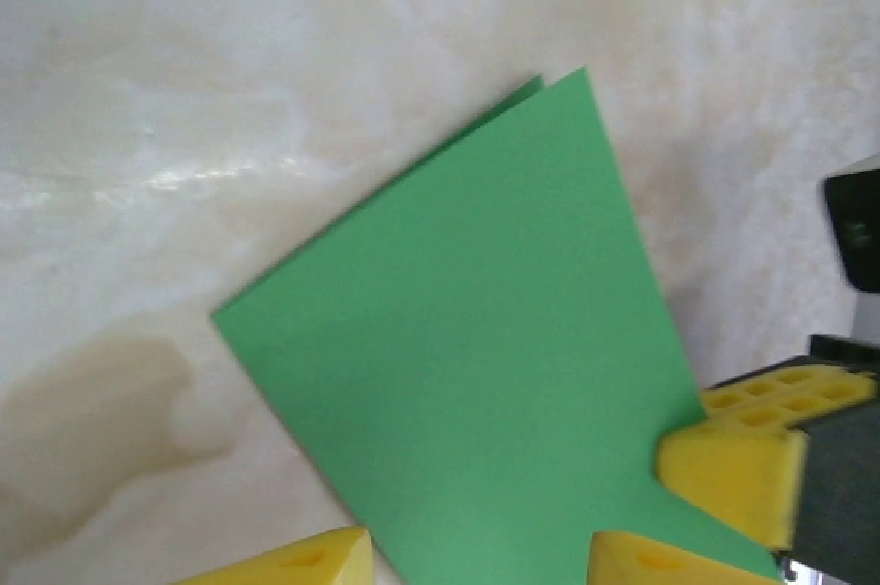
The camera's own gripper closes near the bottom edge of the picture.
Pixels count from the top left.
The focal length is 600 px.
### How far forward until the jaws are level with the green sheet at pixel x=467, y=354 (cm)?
approx. 5.4 centimetres

